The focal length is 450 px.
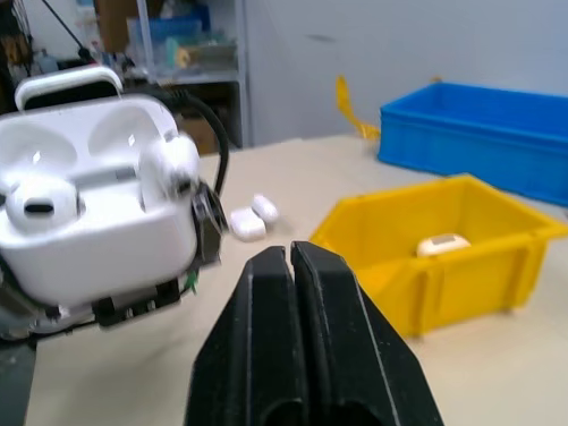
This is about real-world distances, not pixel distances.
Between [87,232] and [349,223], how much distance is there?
0.318m

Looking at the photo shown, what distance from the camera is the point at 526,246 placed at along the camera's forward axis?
13.76 inches

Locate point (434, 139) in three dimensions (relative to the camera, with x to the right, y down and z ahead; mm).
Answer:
(216, -104, 659)

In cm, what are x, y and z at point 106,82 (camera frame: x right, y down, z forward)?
(-7.9, -5.8, 19.6)

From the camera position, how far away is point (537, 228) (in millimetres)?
380

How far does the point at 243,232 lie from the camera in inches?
19.83

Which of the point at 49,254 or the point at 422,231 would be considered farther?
the point at 422,231

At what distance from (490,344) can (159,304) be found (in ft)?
0.892

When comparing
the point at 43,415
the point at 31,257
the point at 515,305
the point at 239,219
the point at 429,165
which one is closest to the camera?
the point at 31,257

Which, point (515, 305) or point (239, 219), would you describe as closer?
point (515, 305)

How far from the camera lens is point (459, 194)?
453mm

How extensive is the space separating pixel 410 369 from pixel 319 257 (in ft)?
0.087

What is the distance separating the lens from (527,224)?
391mm

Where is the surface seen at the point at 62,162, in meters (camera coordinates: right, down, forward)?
(-0.065, -0.015, 0.128)

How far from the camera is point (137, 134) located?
0.135m

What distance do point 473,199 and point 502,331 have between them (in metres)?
0.136

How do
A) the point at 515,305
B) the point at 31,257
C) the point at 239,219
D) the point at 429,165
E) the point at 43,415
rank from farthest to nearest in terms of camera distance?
the point at 429,165
the point at 239,219
the point at 515,305
the point at 43,415
the point at 31,257

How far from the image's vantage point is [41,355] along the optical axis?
345mm

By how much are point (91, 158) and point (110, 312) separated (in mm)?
88

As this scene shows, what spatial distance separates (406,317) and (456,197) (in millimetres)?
164

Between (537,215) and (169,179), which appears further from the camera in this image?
(537,215)

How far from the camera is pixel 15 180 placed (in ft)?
0.399

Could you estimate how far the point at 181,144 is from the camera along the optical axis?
13.4 cm
